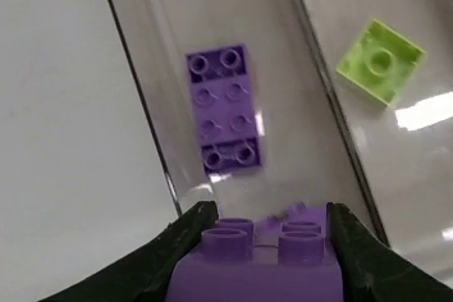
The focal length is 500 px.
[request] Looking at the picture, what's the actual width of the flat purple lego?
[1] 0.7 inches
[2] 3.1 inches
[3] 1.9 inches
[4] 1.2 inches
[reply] [4]
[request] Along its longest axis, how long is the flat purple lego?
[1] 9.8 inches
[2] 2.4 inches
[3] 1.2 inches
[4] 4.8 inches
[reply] [2]
